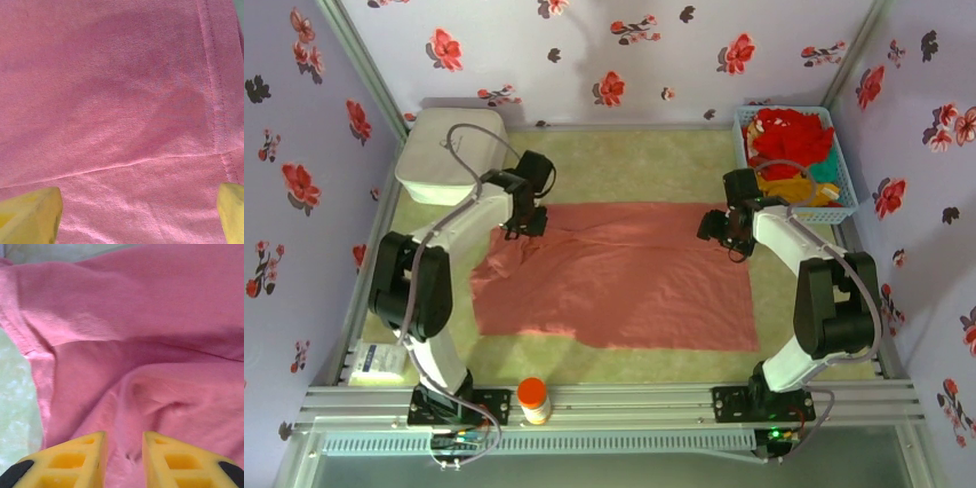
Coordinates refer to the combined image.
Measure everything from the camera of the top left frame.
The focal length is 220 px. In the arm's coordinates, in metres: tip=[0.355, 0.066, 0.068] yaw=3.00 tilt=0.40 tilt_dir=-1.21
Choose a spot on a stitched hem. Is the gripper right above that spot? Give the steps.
Stitched hem: at (217, 104)
Going straight down, the gripper lands at: (155, 156)
Error right in the picture ≈ 0.040 m
Error up in the picture ≈ 0.035 m
Picture right, in the arm's axes = (cos(yaw), sin(yaw)) = (cos(3.00), sin(3.00)) = (-0.990, 0.141)
Picture up, in the arm's axes = (-sin(yaw), cos(yaw)) = (-0.141, -0.990)
Move = error right * picture right + error up * picture up = 0.040 * (-0.990, 0.141) + 0.035 * (-0.141, -0.990) = (-0.045, -0.029) m
Goal = tip + move = (0.355, 0.066) + (-0.045, -0.029) = (0.310, 0.037) m
Distance to move = sqrt((-0.045)^2 + (-0.029)^2) = 0.054 m
Lined up (within 0.02 m)? 0.054 >= 0.02, so no
